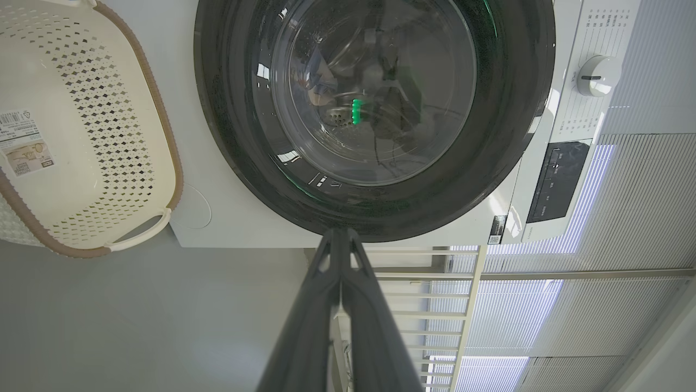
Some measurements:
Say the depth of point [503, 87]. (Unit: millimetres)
Its depth is about 319 mm.
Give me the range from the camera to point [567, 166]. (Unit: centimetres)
Estimated at 38.7 cm.
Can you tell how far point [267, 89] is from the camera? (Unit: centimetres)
It's about 36.5 cm away.
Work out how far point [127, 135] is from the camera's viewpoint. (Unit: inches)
I'd say 15.5 in.
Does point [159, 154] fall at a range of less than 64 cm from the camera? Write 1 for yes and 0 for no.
1
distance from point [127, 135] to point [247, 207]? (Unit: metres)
About 0.210 m apart.
